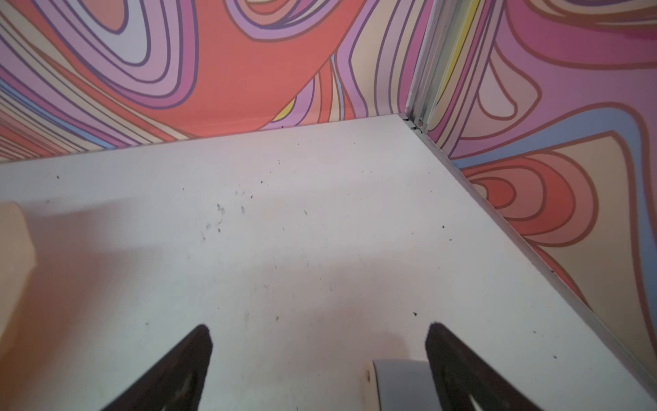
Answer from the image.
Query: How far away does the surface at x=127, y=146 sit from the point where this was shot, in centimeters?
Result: ~39.2 cm
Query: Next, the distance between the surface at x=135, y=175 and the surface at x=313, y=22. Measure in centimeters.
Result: ~32.5 cm
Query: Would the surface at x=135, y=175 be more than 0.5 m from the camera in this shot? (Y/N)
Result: N
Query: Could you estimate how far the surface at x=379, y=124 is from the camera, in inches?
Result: ~15.5 in
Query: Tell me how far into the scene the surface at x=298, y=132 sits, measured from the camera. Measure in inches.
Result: ~15.0 in
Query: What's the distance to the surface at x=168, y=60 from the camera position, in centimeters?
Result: ~33.1 cm
